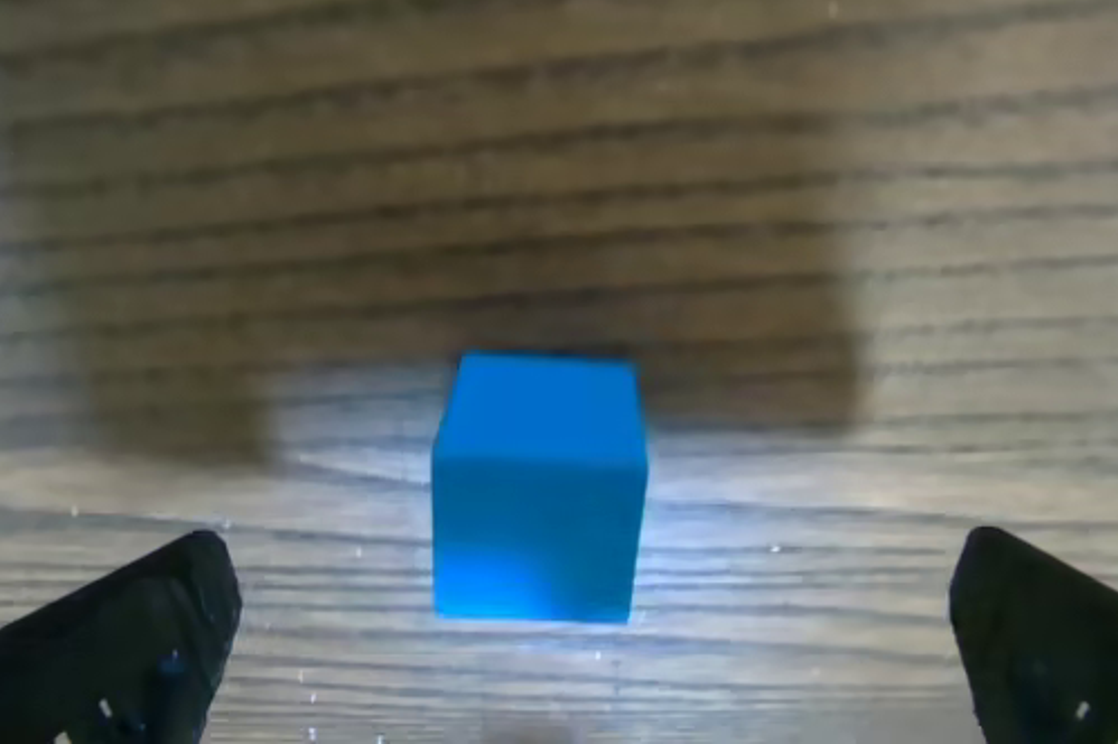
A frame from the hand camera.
### The blue cube — how wide is it in reality?
2.6 cm.

